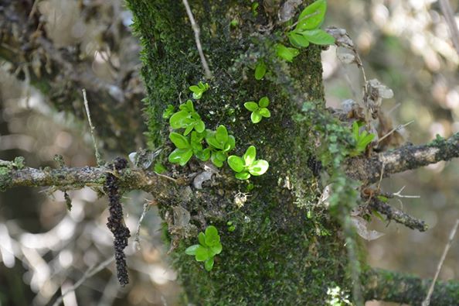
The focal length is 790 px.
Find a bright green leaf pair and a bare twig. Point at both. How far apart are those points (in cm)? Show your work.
Bright green leaf pair: pixel (206, 247), depth ≈ 45.2 cm
Bare twig: pixel (92, 128), depth ≈ 45.0 cm
Difference across the image ≈ 9.4 cm
Depth difference = 45.2 − 45.0 = 0.2 cm
Straight-line distance = √(difference across the image² + depth difference²) = √(9.4² + 0.2²) = 9.4 cm
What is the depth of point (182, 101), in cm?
45.4
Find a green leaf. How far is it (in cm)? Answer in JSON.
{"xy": [318, 36], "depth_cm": 43.0}
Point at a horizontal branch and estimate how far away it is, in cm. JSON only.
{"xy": [402, 159], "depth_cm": 48.5}
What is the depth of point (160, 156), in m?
0.473
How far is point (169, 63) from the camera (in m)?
0.457
